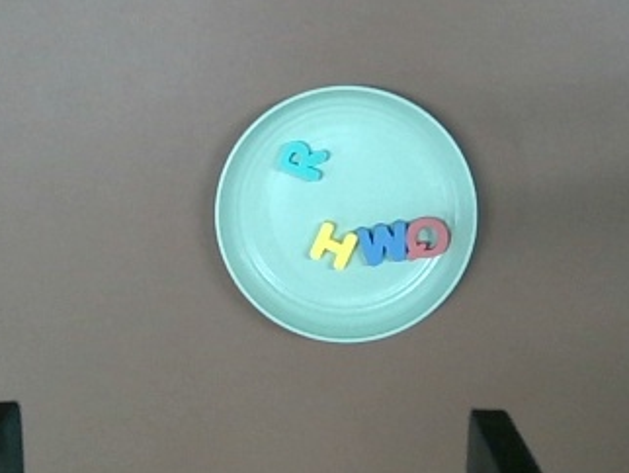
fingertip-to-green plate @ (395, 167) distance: 0.442 m
